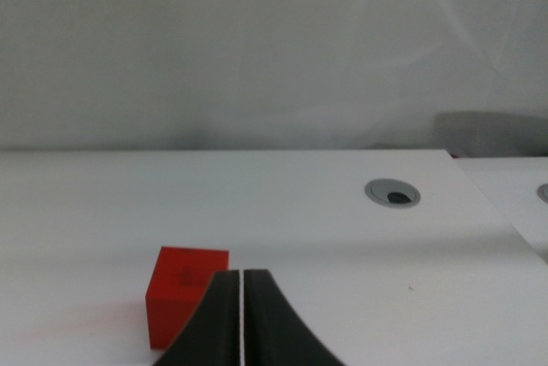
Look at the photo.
Would pulling the round grommet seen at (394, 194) toward the red cube seen at (185, 267) mean dragging it to the right in the image?
=> no
Which way in the image would the round grommet need to slide to cover the red cube seen at (185, 267), right or left?
=> left
If you crop this photo from the top edge downward, is the round grommet the last of the two to be cut away, compared with the red cube seen at (185, 267)?
=> no
In top-left-origin pixel coordinates, would checking whether the y of the round grommet is below the y of the red cube seen at (185, 267) numerically return true?
=> yes
